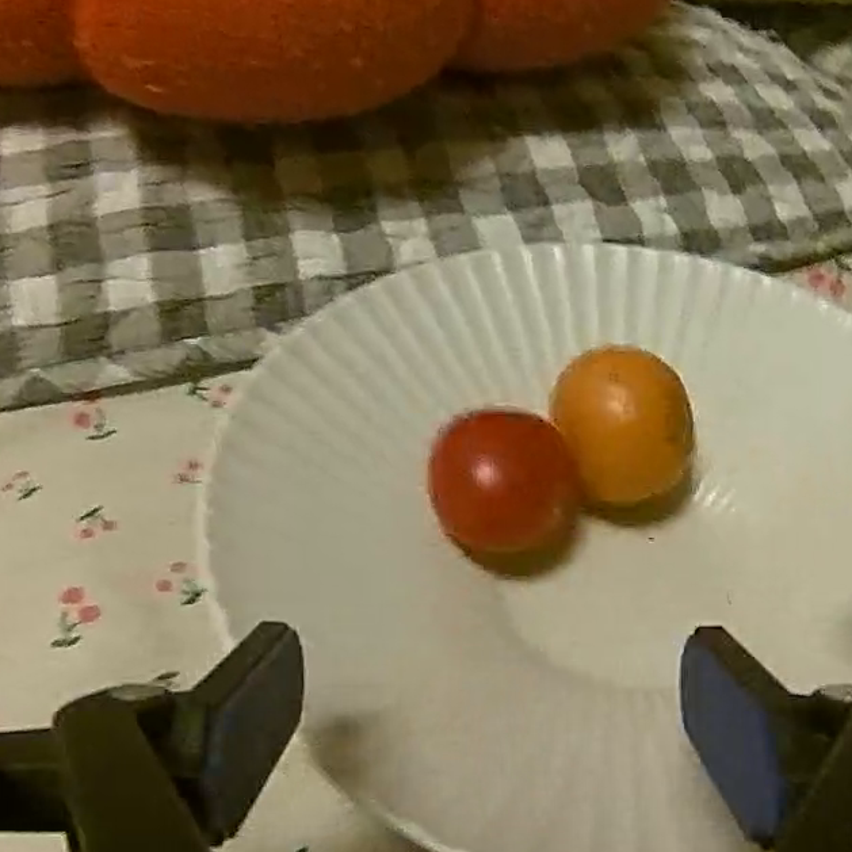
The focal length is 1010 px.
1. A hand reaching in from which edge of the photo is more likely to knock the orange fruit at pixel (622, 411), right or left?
right
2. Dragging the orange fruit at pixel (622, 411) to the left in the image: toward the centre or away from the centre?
toward the centre
